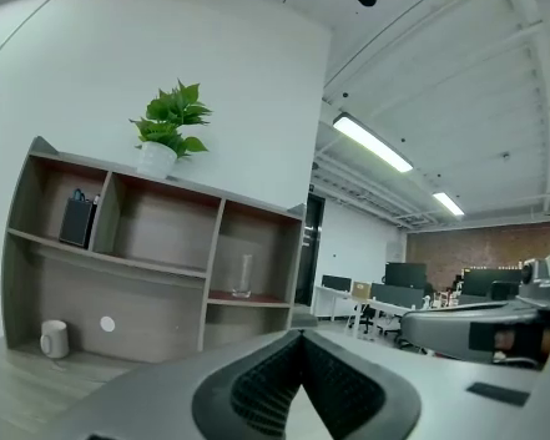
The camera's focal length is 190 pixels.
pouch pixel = No pouch in view.
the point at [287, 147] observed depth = 0.77m.
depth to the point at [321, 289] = 3.48m.
